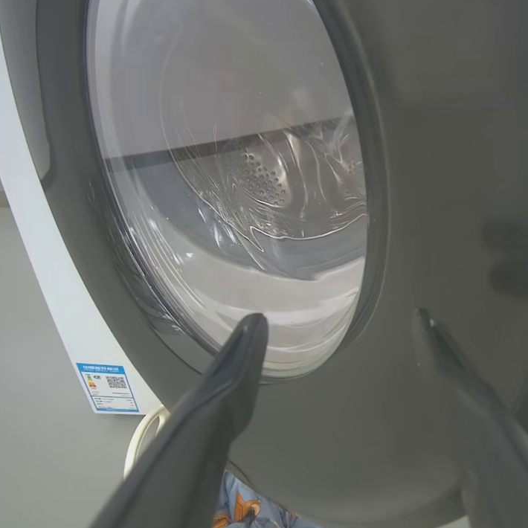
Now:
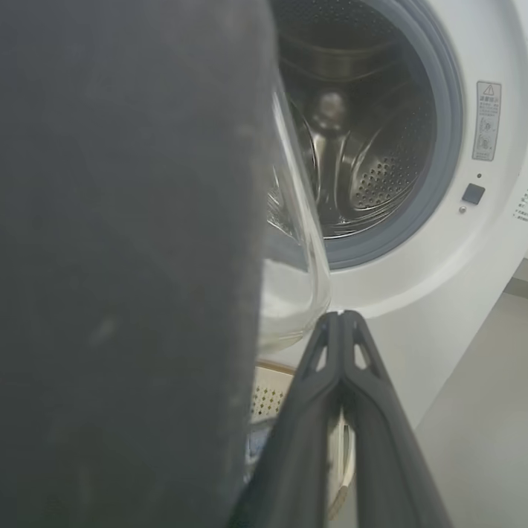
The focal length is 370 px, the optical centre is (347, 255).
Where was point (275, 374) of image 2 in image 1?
hidden
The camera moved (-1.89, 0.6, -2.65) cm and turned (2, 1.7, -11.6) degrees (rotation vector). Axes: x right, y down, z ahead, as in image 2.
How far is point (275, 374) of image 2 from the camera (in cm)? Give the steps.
Match in image 1: hidden, so can't triangulate
Estimated depth ≈ 54.5 cm
